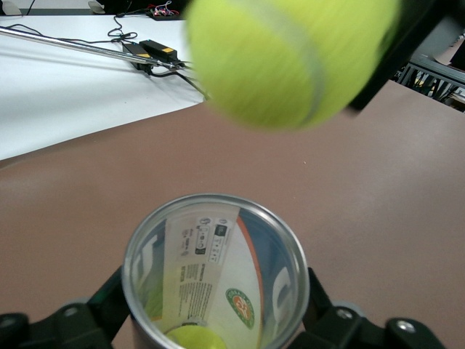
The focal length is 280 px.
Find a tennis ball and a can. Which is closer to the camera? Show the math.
Tennis ball: pixel (280, 63), depth ≈ 12.1 cm
Can: pixel (215, 265), depth ≈ 17.7 cm
Comparison: 12.1 < 17.7
Answer: tennis ball
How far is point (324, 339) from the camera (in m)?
0.087
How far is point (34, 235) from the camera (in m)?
0.325
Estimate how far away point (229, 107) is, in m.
0.138
